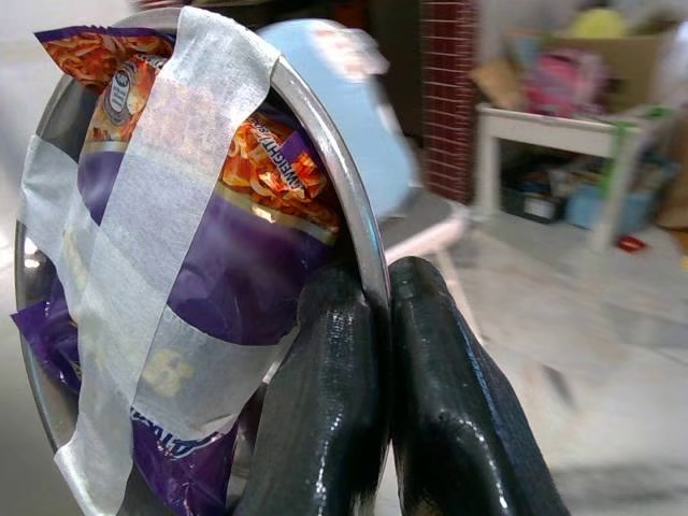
Between the spot at pixel [417, 396] and the spot at pixel [316, 169], which is further from where the shot was taken? Answer: The spot at pixel [316, 169].
The spot at pixel [559, 410] nearer to the lens than the spot at pixel [162, 123]? Reply YES or NO. Answer: NO.
Would you say the spot at pixel [546, 387] lies more than 80 in from where the camera is? Reply YES or NO. Answer: NO.
Let me know the depth of the spot at pixel [40, 314]. [inches] Answer: 6.5 in.
Taking 20 in as the threshold, is the spot at pixel [20, 235] beyond it from the camera? Reply YES or NO. Answer: NO.
